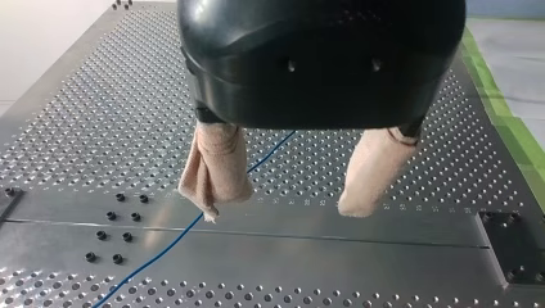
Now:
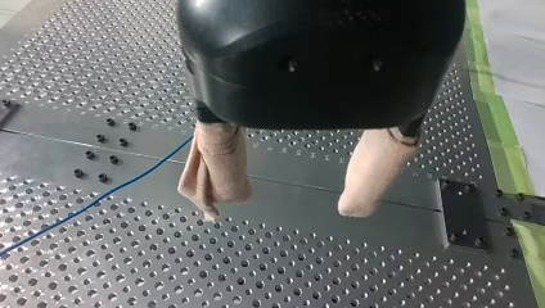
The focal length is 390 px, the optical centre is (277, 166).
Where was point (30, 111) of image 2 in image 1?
[35, 196]
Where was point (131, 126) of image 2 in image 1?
[143, 198]
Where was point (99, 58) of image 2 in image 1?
[103, 133]
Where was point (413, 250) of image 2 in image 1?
[470, 297]
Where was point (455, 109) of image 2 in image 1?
[476, 137]
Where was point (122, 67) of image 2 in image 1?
[128, 139]
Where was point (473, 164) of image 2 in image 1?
[510, 192]
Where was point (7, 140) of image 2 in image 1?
[12, 231]
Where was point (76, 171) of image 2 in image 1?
[88, 255]
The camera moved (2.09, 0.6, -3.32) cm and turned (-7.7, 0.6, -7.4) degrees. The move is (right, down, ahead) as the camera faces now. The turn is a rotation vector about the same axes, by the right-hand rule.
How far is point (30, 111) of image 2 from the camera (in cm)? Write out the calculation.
In image 1: (35, 196)
Lens distortion: small
Without the rotation = (35, 196) rotated by (7.7, -0.6, 7.4) degrees = (30, 112)
Disparity in y = 112 − 111 = 1 px, too small to triangulate
Depth ≈ 52.7 cm
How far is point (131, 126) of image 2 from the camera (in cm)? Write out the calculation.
In image 1: (143, 198)
Lens distortion: small
Without the rotation = (143, 198) rotated by (7.7, -0.6, 7.4) degrees = (139, 128)
Disparity in x = 139 − 131 = 8 px, too small to triangulate
Depth ≈ 52.9 cm
